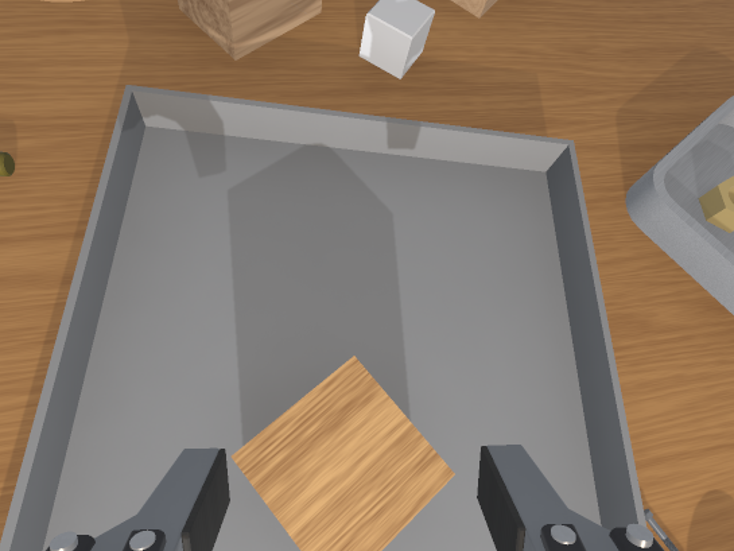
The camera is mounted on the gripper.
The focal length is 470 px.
In terms of distance to the camera, between the cube at pixel (344, 473) and the nut at pixel (725, 210) the larger belongs to the nut.
Between the bolt at pixel (665, 540) and pixel (586, 81), the more distant from the lens is pixel (586, 81).
The z-distance from the camera to the tray at pixel (299, 284) is 22 cm.
Between pixel (489, 68) and pixel (431, 384), the more distant from the lens is pixel (489, 68).
The tray at pixel (299, 284) lies at a distance from pixel (586, 81) of about 23 cm.
The block at pixel (395, 33) is at a depth of 26 cm.
In this image, the depth of pixel (307, 69) is roughly 28 cm.
